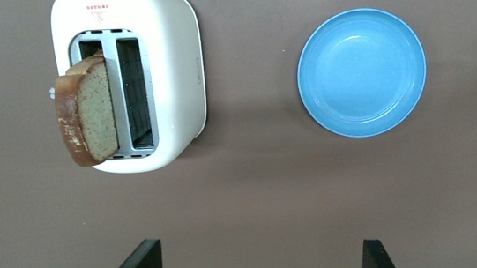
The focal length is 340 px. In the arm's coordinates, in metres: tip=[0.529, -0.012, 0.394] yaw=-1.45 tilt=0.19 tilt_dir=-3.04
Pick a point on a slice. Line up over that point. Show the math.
Slice: at (83, 98)
Spot straight below the gripper: (279, 88)
Offset right in the picture ≈ -0.186 m
Offset up in the picture ≈ 0.036 m (measured parallel to the ground, though from here the point appears below the landing spot)
Picture right, in the arm's axes = (cos(yaw), sin(yaw)) = (cos(-1.45), sin(-1.45)) = (0.121, -0.993)
Picture up, in the arm's axes = (-sin(yaw), cos(yaw)) = (0.993, 0.121)
Move = offset right × picture right + offset up × picture up = -0.186 × (0.121, -0.993) + 0.036 × (0.993, 0.121) = (0.013, 0.189) m
Target = tip + move = (0.529, -0.012) + (0.013, 0.189) = (0.542, 0.177) m
Length of the move = √(0.013² + 0.189²) = 0.189 m
Lined up to begin with (within 0.02 m)? 0.189 ≥ 0.02, so no
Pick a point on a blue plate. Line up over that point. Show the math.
Blue plate: at (361, 67)
Spot straight below the gripper: (279, 88)
Offset right in the picture ≈ 0.131 m
Offset up in the picture ≈ 0.032 m
Picture right, in the arm's axes = (cos(yaw), sin(yaw)) = (cos(-1.45), sin(-1.45)) = (0.121, -0.993)
Picture up, in the arm's axes = (-sin(yaw), cos(yaw)) = (0.993, 0.121)
Move = offset right × picture right + offset up × picture up = 0.131 × (0.121, -0.993) + 0.032 × (0.993, 0.121) = (0.048, -0.126) m
Target = tip + move = (0.529, -0.012) + (0.048, -0.126) = (0.577, -0.138) m
Length of the move = √(0.048² + (-0.126)²) = 0.135 m
Lined up to begin with (within 0.02 m)? 0.135 ≥ 0.02, so no
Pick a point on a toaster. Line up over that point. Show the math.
Toaster: at (142, 25)
Spot straight below the gripper: (279, 88)
Offset right in the picture ≈ -0.145 m
Offset up in the picture ≈ 0.103 m
Picture right, in the arm's axes = (cos(yaw), sin(yaw)) = (cos(-1.45), sin(-1.45)) = (0.121, -0.993)
Picture up, in the arm's axes = (-sin(yaw), cos(yaw)) = (0.993, 0.121)
Move = offset right × picture right + offset up × picture up = -0.145 × (0.121, -0.993) + 0.103 × (0.993, 0.121) = (0.085, 0.156) m
Target = tip + move = (0.529, -0.012) + (0.085, 0.156) = (0.614, 0.144) m
Length of the move = √(0.085² + 0.156²) = 0.178 m
Lined up to begin with (within 0.02 m)? 0.178 ≥ 0.02, so no
